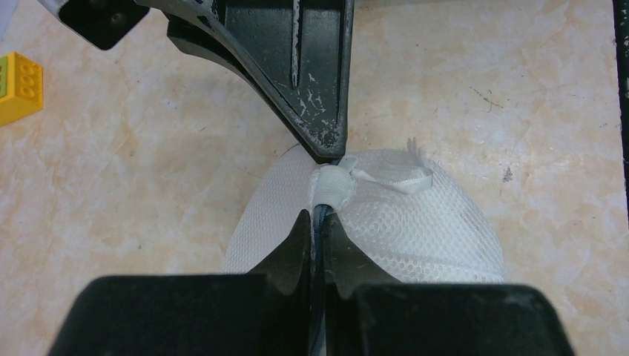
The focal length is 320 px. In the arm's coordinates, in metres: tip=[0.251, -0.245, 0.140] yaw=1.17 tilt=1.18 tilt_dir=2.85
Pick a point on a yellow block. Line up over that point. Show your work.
Yellow block: pixel (22, 73)
Going straight down, the gripper lands at: (359, 244)
Error right in the picture ≈ -0.385 m
Error up in the picture ≈ 0.203 m
Picture right, in the arm's axes = (cos(yaw), sin(yaw)) = (cos(1.17), sin(1.17)) = (0.390, 0.921)
Picture up, in the arm's axes = (-sin(yaw), cos(yaw)) = (-0.921, 0.390)
Move = error right × picture right + error up × picture up = -0.385 × (0.390, 0.921) + 0.203 × (-0.921, 0.390) = (-0.337, -0.275) m
Target = tip + move = (0.251, -0.245) + (-0.337, -0.275) = (-0.086, -0.520) m
Length of the move = √((-0.337)² + (-0.275)²) = 0.435 m
Lined up already (within 0.02 m)? 0.435 ≥ 0.02, so no
